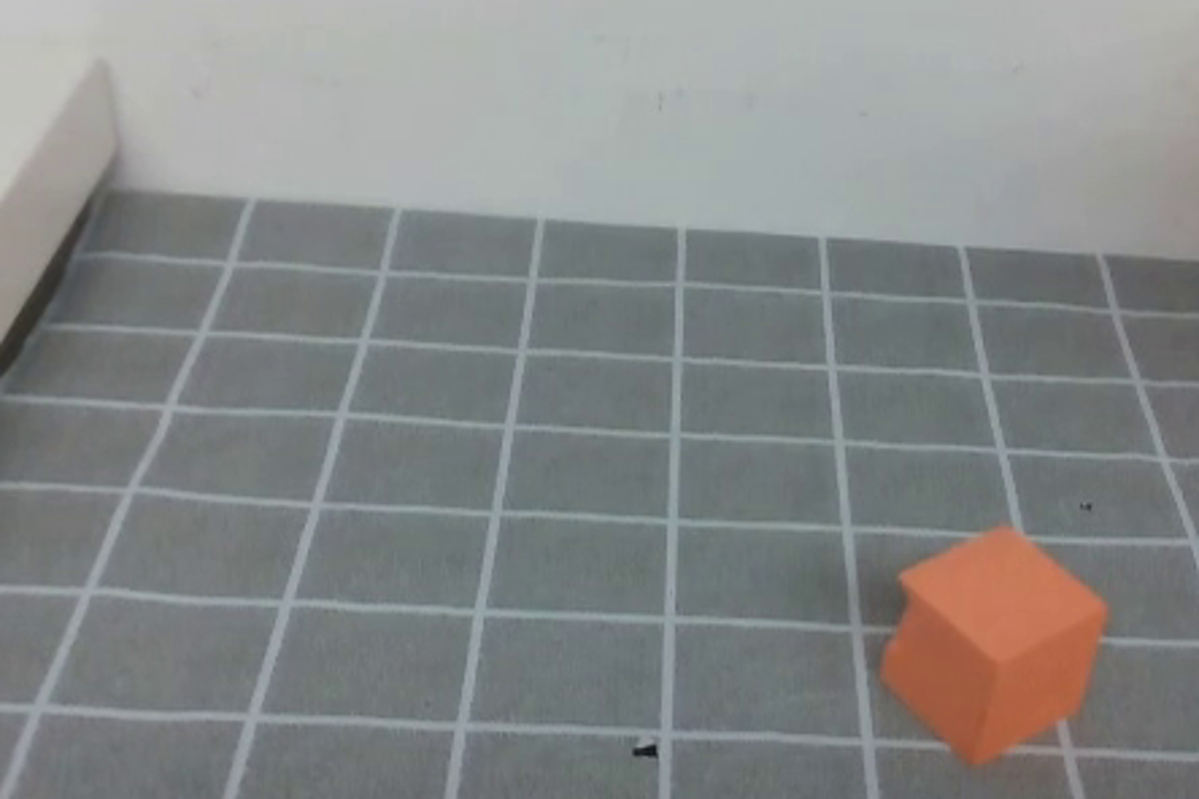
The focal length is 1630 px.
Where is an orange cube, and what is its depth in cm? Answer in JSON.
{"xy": [989, 654], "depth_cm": 37.4}
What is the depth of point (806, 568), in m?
0.448
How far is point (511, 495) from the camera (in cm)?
46.4
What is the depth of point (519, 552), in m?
0.445
